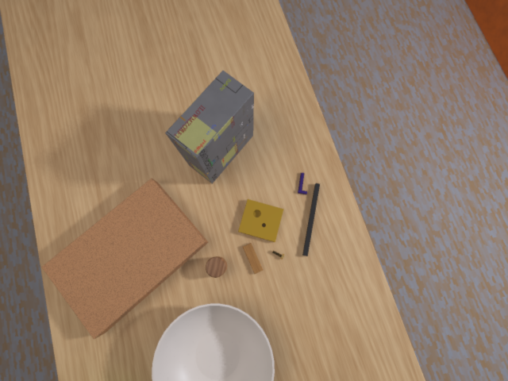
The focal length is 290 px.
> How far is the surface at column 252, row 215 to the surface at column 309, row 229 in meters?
Approximately 0.113 meters
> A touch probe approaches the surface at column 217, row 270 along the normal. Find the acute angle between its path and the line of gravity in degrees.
Approximately 0 degrees
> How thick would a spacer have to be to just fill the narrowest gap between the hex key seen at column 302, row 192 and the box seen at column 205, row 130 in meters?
Approximately 0.123 meters
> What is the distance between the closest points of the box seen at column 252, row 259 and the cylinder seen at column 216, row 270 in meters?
Approximately 0.039 meters
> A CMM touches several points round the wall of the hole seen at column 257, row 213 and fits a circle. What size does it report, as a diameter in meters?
Approximately 0.015 meters
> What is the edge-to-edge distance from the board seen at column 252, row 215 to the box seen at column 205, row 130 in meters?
Approximately 0.075 meters
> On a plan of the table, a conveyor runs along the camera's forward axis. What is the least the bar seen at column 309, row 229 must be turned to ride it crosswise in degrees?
Approximately 78 degrees
